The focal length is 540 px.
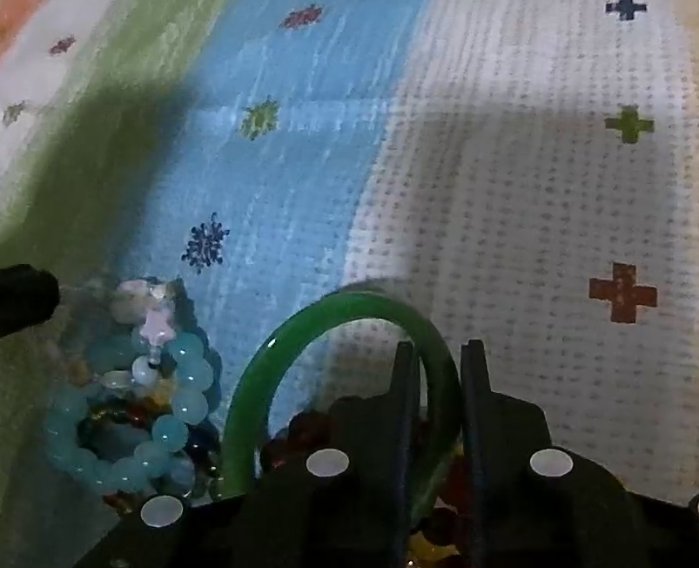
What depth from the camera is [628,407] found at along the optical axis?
0.12 m

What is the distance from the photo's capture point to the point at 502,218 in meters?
0.16

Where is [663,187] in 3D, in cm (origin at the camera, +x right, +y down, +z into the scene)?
(9.5, -2.9, 14.1)

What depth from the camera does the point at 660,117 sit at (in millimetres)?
149

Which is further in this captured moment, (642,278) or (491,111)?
(491,111)

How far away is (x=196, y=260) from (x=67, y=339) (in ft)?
0.23

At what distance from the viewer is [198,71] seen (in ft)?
0.77

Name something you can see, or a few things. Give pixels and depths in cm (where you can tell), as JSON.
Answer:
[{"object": "pastel beads", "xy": [162, 406], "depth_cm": 17.5}, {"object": "green bangle", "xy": [311, 335]}]

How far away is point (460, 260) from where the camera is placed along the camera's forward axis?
15.6 centimetres

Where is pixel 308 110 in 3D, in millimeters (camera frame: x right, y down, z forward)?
(-17, -67, 201)

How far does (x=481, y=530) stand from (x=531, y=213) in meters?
0.11

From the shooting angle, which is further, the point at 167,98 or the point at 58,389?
the point at 167,98

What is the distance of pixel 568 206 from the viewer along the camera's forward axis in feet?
0.49

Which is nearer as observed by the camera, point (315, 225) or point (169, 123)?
point (315, 225)

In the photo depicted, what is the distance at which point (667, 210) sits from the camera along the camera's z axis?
139mm

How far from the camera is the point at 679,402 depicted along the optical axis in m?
0.12

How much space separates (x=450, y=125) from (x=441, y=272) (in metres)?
0.05

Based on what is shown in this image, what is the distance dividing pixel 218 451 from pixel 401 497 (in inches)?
4.02
